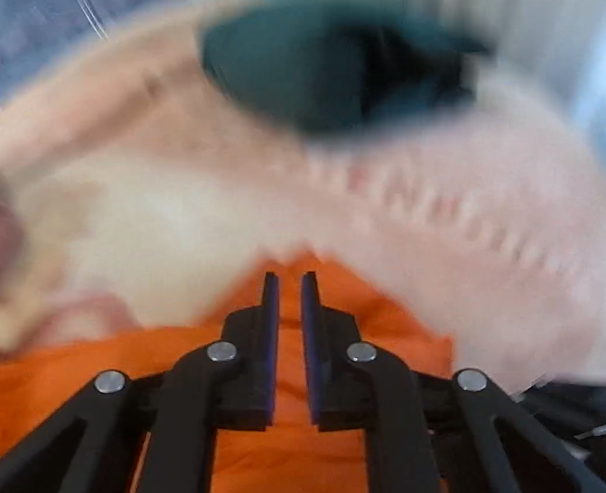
Please tell me the depth of pixel column 508, row 104 as seen from the camera.
39.0 cm.
Calculate the distance from pixel column 446, row 442 to pixel column 508, row 104.
46.1 cm.
Give me the range from the camera to pixel column 272, row 203.
26.5 cm.
Give the depth of pixel column 130, row 75 relative to the camera.
42.4 cm.
If you measured from the camera, how much farther would pixel column 118, row 159 be than pixel column 324, row 64?
6.9 cm.
Q: distance between pixel column 130, row 75 and pixel column 327, row 360?
49.7 cm.
camera to pixel column 446, row 442 distance pls
6.7 cm.
How far off is pixel column 327, row 360 from whoever took this picture?
8.6 cm.
